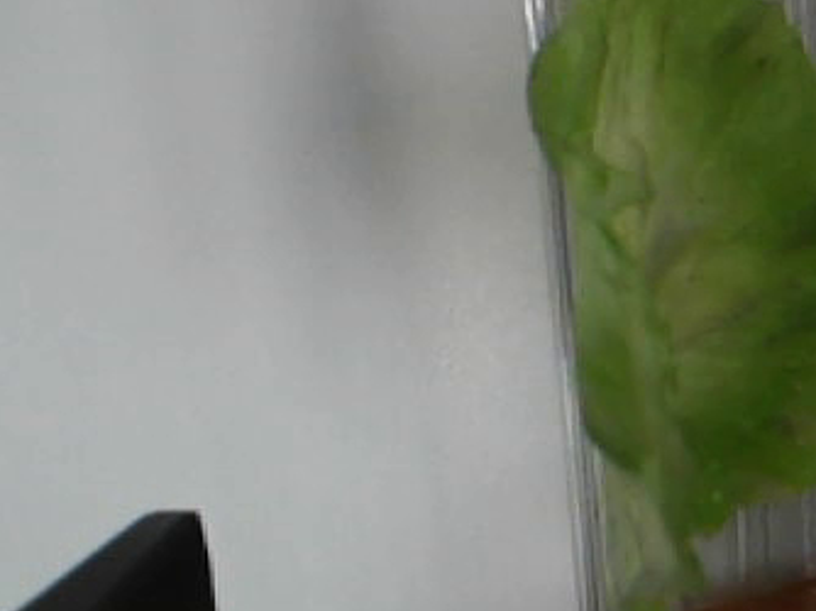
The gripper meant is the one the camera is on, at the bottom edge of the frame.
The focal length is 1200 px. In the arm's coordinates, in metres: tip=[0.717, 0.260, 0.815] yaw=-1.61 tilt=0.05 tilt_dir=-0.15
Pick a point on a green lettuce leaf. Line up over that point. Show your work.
Green lettuce leaf: at (702, 255)
Going straight down, the gripper lands at: (551, 310)
Gap right in the image ≈ 0.022 m
Gap up in the image ≈ 0.014 m
Image right, in the arm's axes = (cos(yaw), sin(yaw)) = (cos(-1.61), sin(-1.61)) = (-0.039, -0.999)
Image up, in the arm's axes = (-sin(yaw), cos(yaw)) = (0.999, -0.039)
Move = gap right × image right + gap up × image up = 0.022 × (-0.039, -0.999) + 0.014 × (0.999, -0.039) = (0.013, -0.023) m
Target = tip + move = (0.717, 0.260) + (0.013, -0.023) = (0.730, 0.237) m
Length of the move = √(0.013² + (-0.023)²) = 0.026 m
Lined up already (within 0.02 m)? 0.026 ≥ 0.02, so no
